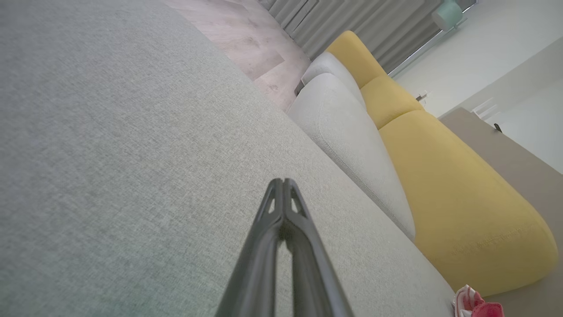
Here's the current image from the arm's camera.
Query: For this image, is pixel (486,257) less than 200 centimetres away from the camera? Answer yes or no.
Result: yes
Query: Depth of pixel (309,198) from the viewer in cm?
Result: 25.9 centimetres
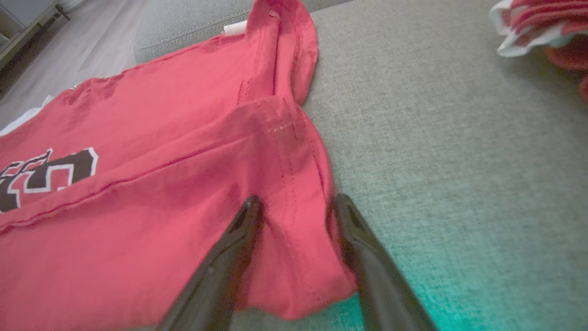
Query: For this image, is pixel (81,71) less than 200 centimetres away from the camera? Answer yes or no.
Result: yes
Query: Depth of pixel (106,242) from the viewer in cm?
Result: 11.0 centimetres
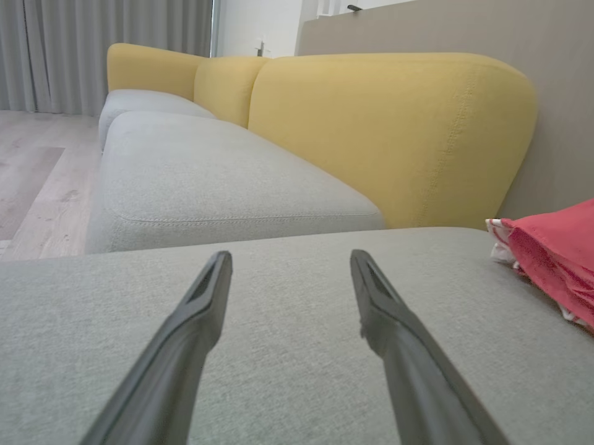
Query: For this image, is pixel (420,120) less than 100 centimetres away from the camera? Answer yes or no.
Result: yes
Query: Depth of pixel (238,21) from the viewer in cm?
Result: 240.6 centimetres
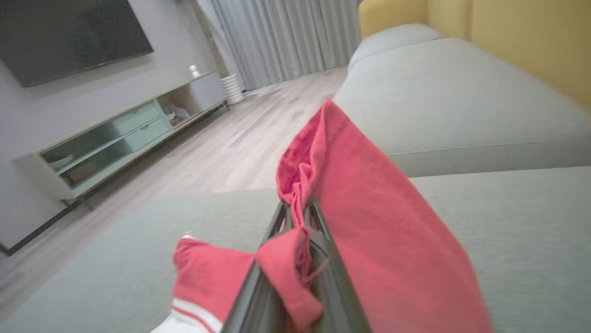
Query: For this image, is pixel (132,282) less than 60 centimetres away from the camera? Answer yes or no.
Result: yes
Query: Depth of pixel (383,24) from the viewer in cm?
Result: 212.0 centimetres
